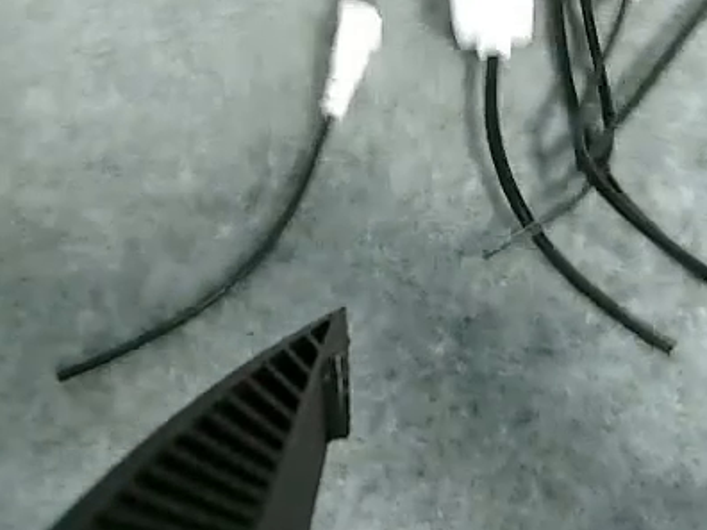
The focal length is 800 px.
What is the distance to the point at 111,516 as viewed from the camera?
0.09 metres

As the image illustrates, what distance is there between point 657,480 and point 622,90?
5.23 inches

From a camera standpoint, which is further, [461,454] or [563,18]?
[563,18]

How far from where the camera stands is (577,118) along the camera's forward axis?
26.3 centimetres

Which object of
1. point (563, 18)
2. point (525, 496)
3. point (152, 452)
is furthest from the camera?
point (563, 18)

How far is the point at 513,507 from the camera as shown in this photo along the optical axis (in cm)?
23.9

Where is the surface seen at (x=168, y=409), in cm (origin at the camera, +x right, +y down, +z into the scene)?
(-5.7, 4.4, 25.5)

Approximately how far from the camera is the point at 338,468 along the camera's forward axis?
9.65 inches

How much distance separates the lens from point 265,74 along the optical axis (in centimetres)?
29.1

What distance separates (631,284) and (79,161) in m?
0.19

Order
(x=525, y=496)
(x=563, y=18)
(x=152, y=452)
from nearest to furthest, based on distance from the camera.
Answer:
1. (x=152, y=452)
2. (x=525, y=496)
3. (x=563, y=18)

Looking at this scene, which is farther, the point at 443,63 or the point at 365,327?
the point at 443,63

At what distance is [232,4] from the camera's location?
0.30 metres

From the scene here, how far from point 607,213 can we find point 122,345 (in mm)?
163

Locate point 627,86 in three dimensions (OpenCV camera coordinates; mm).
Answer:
(98, -64, 281)

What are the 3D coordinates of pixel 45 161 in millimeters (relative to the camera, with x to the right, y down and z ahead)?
(-107, -36, 286)

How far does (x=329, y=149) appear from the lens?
280 millimetres

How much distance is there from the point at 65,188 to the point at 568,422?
0.18m

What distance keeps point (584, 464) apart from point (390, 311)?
0.245 ft

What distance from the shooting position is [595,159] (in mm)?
265

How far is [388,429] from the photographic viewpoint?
0.25 metres

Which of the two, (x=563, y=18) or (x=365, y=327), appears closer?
(x=365, y=327)

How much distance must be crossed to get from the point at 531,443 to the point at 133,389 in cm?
12.4
